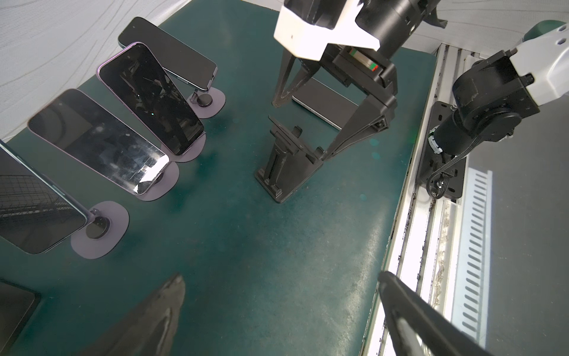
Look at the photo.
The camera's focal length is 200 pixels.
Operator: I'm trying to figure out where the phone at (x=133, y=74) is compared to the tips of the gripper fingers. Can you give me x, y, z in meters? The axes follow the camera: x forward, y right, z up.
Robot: 0.164, -0.190, 0.167
